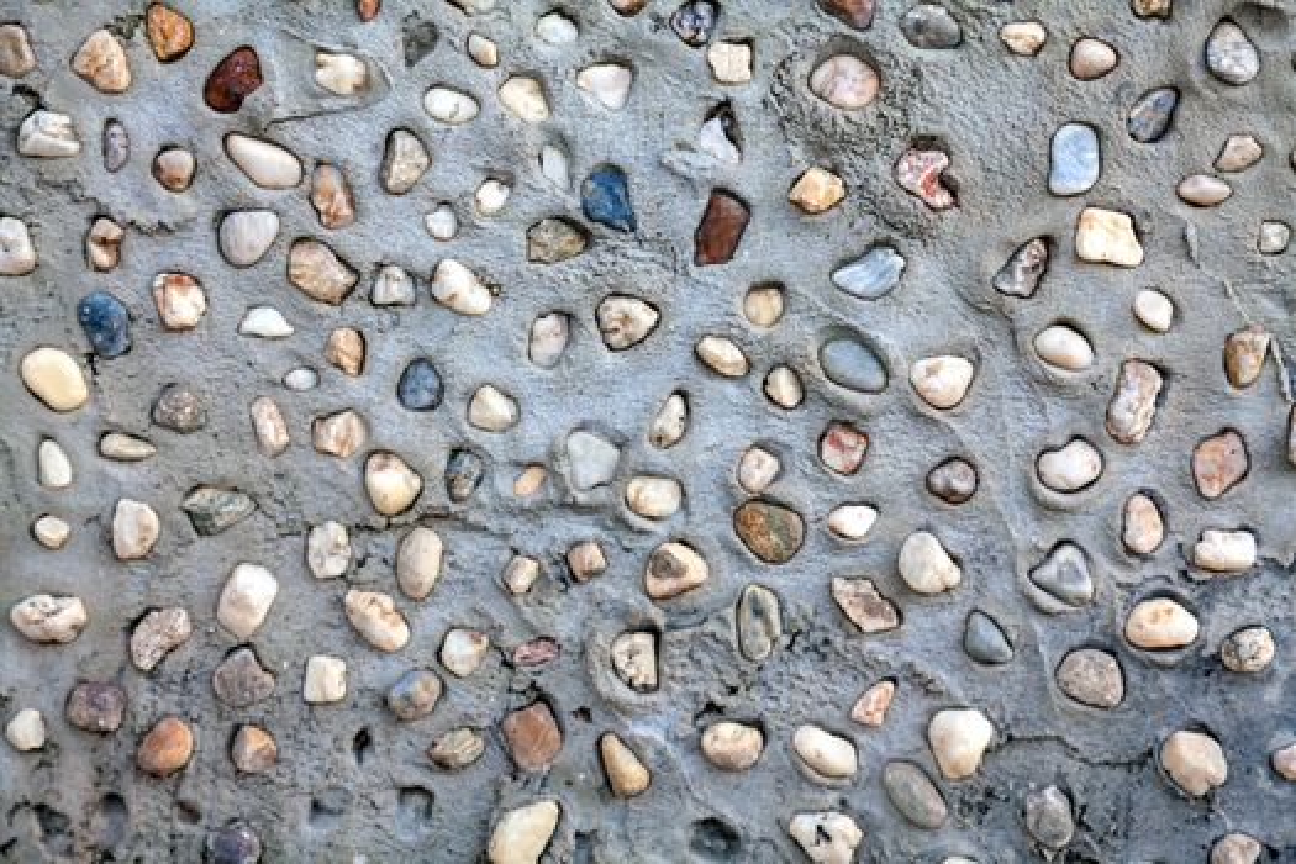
> How far off is the pebble at pixel column 1134, row 403 from whoever took this picture? Answer in feet. Digits only.
4
> Tell me if the pebble at pixel column 1134, row 403 is wider than 0.03 ft. Yes or no?
Yes
